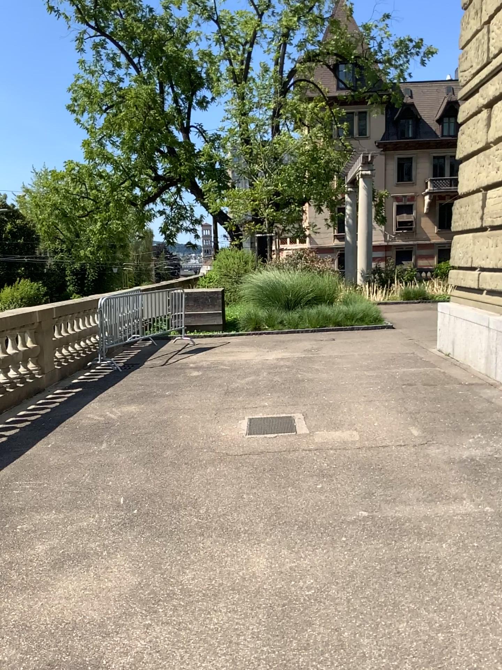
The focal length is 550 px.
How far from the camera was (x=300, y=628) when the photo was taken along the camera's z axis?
7.46ft

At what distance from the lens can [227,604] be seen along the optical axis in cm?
248

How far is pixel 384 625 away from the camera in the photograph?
7.43 ft

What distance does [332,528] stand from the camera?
3.12m

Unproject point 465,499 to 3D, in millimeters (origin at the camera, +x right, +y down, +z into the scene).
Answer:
(1295, 1034, 3330)

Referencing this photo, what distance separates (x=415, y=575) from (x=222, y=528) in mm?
1115

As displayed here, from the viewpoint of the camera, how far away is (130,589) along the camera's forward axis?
2.65 metres

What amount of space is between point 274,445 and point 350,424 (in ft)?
2.51

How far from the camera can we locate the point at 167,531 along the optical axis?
321 centimetres

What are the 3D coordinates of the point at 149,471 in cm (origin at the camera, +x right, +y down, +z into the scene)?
(-77, 109, 423)

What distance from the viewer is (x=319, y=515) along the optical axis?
328 centimetres

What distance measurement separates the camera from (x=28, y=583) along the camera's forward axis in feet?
9.00

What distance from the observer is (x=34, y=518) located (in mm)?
3424

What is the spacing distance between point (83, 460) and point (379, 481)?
234cm

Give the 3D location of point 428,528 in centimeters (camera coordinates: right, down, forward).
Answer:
(98, 110, 304)
